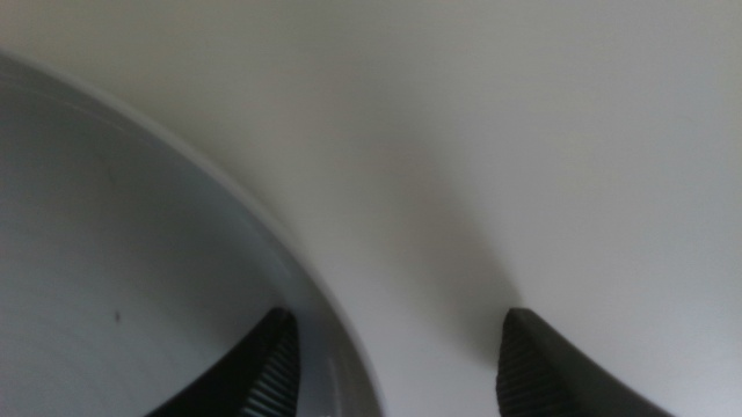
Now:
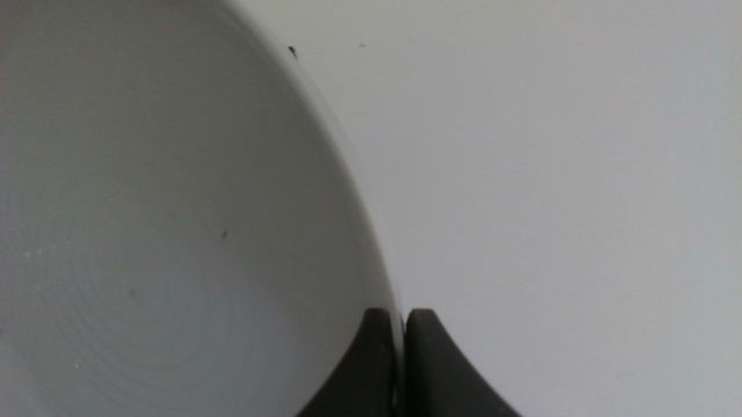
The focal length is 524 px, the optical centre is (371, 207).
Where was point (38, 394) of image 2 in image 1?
out of view
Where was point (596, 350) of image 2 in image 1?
out of view
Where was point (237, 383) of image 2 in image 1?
out of view
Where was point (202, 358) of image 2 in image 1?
out of view
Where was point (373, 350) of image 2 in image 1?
on the gripper
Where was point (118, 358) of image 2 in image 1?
out of view
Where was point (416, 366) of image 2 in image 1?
on the gripper
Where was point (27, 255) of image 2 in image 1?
out of view
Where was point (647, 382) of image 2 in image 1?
out of view
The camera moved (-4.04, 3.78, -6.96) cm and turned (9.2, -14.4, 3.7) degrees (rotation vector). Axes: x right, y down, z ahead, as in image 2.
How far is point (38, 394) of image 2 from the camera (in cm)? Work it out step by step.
In image 1: out of view, so can't triangulate
Depth by eye ~ 18.6 cm
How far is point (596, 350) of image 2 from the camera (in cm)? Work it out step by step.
In image 1: out of view, so can't triangulate
Depth by eye ~ 18.5 cm
